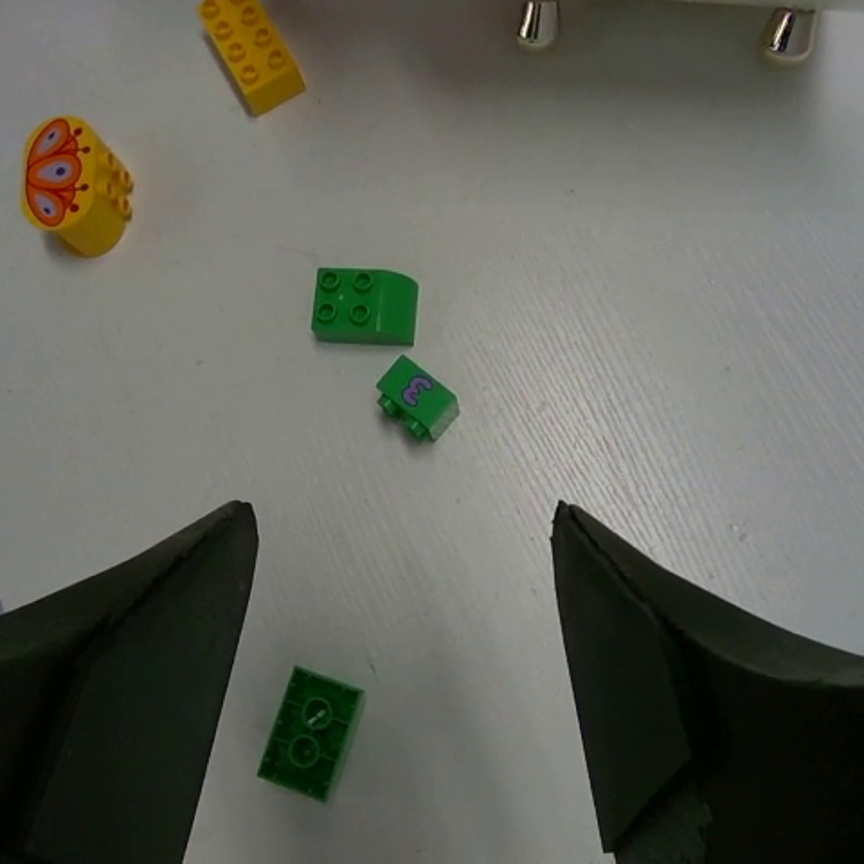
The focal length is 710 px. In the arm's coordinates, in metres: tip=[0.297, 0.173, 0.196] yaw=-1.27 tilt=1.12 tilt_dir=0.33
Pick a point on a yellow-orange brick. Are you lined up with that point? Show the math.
Yellow-orange brick: at (242, 31)
Spot straight below the gripper: (443, 568)
Gap right in the picture ≈ -0.107 m
Gap up in the picture ≈ 0.276 m
Picture right, in the arm's axes = (cos(yaw), sin(yaw)) = (cos(-1.27), sin(-1.27)) = (0.296, -0.955)
Picture up, in the arm's axes = (-sin(yaw), cos(yaw)) = (0.955, 0.296)
Move = gap right × picture right + gap up × picture up = -0.107 × (0.296, -0.955) + 0.276 × (0.955, 0.296) = (0.232, 0.184) m
Target = tip + move = (0.297, 0.173) + (0.232, 0.184) = (0.529, 0.357) m
Length of the move = √(0.232² + 0.184²) = 0.296 m
Lined up (within 0.02 m)? 0.296 ≥ 0.02, so no
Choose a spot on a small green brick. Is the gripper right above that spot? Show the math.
Small green brick: at (366, 306)
Spot straight below the gripper: (443, 568)
Gap right in the picture ≈ -0.036 m
Gap up in the picture ≈ 0.119 m
Picture right, in the arm's axes = (cos(yaw), sin(yaw)) = (cos(-1.27), sin(-1.27)) = (0.296, -0.955)
Picture up, in the arm's axes = (-sin(yaw), cos(yaw)) = (0.955, 0.296)
Move = gap right × picture right + gap up × picture up = -0.036 × (0.296, -0.955) + 0.119 × (0.955, 0.296) = (0.103, 0.070) m
Target = tip + move = (0.297, 0.173) + (0.103, 0.070) = (0.400, 0.243) m
Length of the move = √(0.103² + 0.070²) = 0.125 m
Lined up (within 0.02 m)? 0.125 ≥ 0.02, so no
